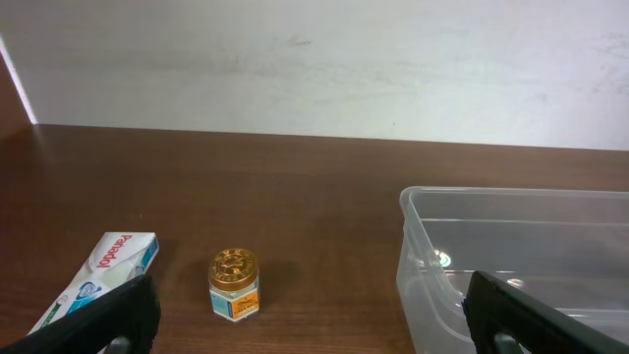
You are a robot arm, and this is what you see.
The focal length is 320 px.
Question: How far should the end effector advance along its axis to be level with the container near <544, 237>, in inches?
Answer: 7.1 inches

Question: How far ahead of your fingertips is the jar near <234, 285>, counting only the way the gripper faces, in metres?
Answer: 0.117 metres

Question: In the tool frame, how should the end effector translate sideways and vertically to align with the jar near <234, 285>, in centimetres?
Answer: 6.4 centimetres to the left / 11.4 centimetres down

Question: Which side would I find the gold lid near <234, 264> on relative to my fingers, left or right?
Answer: Left

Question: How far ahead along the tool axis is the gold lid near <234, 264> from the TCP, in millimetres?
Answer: 134 millimetres

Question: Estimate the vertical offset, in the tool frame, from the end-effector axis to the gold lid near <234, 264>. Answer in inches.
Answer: 4.2 inches down

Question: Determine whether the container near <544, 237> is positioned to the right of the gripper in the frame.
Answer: Yes

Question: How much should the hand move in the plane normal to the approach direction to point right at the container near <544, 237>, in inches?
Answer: 8.8 inches to the right / 4.5 inches down

